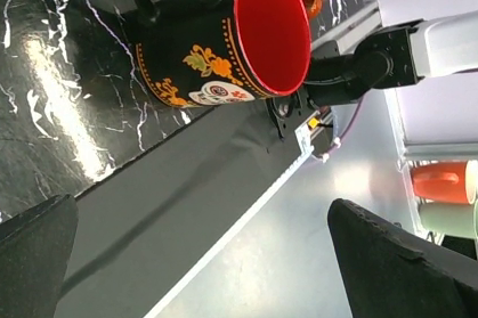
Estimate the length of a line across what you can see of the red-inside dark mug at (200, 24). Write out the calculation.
Physical size ≈ 14.1 cm
Edges: (140, 30), (306, 16)
Size in pixels = √((306 − 140)² + (30 − 16)²) = 167 px
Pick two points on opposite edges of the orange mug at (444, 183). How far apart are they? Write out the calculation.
Physical size ≈ 7.8 cm
Edges: (444, 162), (444, 202)
Size in pixels = 202 − 162 = 40 px
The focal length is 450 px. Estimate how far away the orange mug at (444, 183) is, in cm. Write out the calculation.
Distance = focal length × physical size ÷ size in pixels = 450 × 7.8 ÷ 40 = 87.8 cm
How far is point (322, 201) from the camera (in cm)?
61.3
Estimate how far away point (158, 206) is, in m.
0.394
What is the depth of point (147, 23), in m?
0.367
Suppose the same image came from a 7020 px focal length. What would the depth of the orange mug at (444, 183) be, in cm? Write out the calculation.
Distance = focal length × physical size ÷ size in pixels = 7020 × 7.8 ÷ 40 = 1368.9 cm
